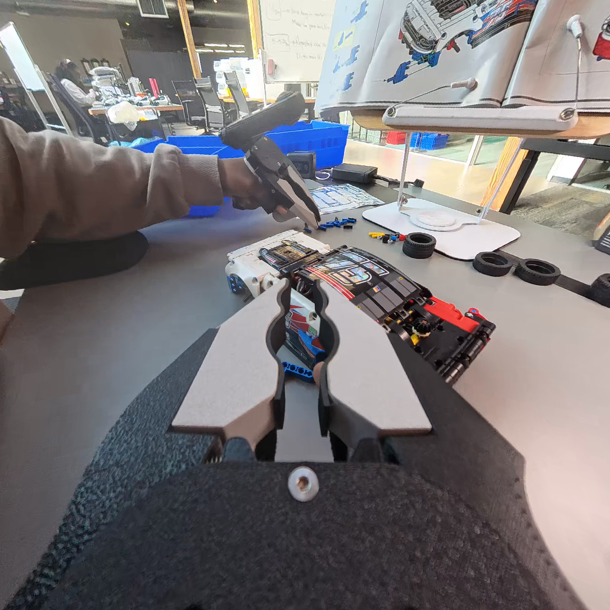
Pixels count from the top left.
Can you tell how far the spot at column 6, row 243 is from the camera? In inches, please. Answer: 12.4 inches
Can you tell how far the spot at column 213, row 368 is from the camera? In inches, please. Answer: 3.1 inches
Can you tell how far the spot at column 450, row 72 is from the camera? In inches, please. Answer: 12.5 inches
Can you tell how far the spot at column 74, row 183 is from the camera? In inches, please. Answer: 12.7 inches
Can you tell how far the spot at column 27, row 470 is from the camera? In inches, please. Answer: 6.8 inches
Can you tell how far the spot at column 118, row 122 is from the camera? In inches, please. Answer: 81.6 inches
